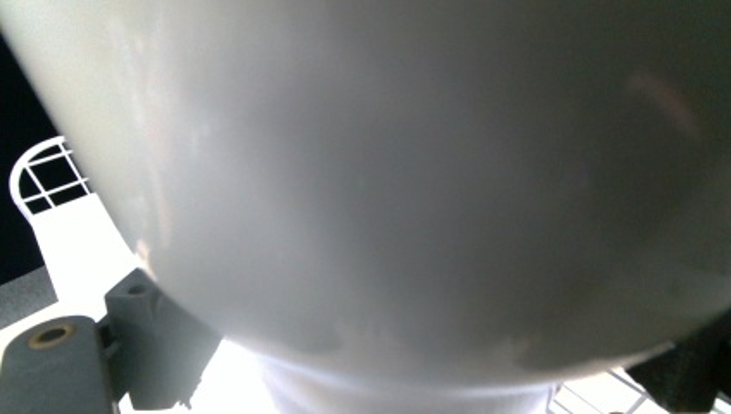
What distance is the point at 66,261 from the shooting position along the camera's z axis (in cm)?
25.4

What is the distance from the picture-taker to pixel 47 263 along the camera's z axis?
25.2 centimetres

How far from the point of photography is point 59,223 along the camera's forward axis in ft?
0.936

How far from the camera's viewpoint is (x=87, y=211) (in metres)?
0.296
